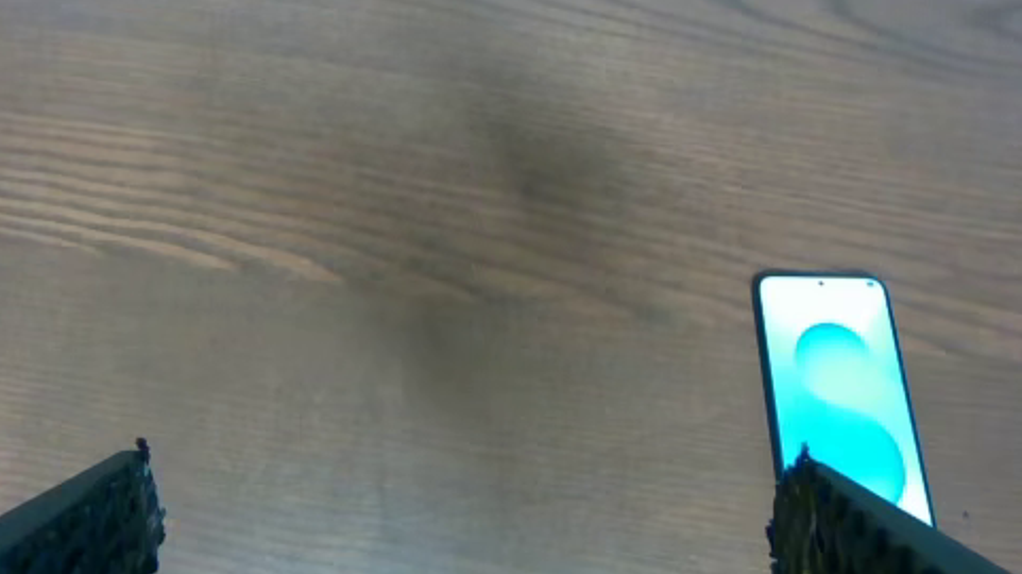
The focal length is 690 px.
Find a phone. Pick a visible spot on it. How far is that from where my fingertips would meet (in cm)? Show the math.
Where the fingertips would meet: pixel (468, 500), depth ≈ 9.5 cm
Phone: pixel (836, 385), depth ≈ 36.6 cm
Forward = object depth - fingertip depth = 36.6 - 9.5 = 27.1 cm
Right of the fingertips ≈ 19.3 cm
Down from the fingertips ≈ 3.6 cm
Straight-line distance = √(forward² + right² + down²) = √(27.1² + 19.3² + 3.6²) = 33.5 cm
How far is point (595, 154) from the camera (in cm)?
42.0
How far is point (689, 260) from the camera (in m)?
0.397
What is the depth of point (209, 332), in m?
0.367
